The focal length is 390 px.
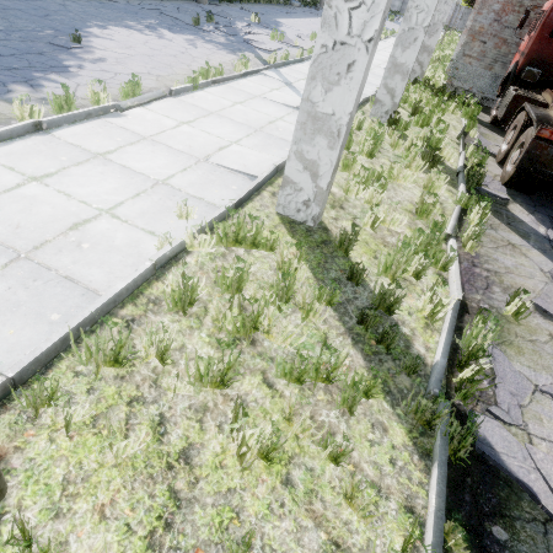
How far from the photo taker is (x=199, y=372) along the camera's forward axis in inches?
120

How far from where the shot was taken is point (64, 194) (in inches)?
182

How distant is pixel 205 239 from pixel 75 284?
4.67 feet

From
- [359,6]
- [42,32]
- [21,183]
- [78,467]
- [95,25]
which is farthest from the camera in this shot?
[95,25]

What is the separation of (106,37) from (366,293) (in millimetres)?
10417

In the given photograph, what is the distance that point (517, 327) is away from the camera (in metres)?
4.48

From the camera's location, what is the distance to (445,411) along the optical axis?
121 inches

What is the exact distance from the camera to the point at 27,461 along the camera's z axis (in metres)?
2.55

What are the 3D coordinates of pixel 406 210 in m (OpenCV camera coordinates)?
(2.11, -1.08, 6.17)

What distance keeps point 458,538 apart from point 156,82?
901cm

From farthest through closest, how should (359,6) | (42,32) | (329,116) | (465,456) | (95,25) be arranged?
(95,25), (42,32), (329,116), (359,6), (465,456)

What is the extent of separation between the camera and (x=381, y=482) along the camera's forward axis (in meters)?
2.85

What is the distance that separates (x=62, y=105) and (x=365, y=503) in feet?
21.6

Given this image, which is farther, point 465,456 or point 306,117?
point 306,117

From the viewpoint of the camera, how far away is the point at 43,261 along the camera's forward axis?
149 inches

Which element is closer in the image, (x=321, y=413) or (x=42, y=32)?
(x=321, y=413)

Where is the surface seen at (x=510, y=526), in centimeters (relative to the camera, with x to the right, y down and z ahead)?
(163, 172, 280)

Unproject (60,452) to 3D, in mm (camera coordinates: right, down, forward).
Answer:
(-1324, 1076, 2617)

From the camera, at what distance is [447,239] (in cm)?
563

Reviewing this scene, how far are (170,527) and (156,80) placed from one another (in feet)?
28.1

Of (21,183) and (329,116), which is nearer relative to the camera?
(329,116)

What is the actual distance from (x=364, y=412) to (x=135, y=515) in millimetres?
1745

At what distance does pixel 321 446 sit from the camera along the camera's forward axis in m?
2.93
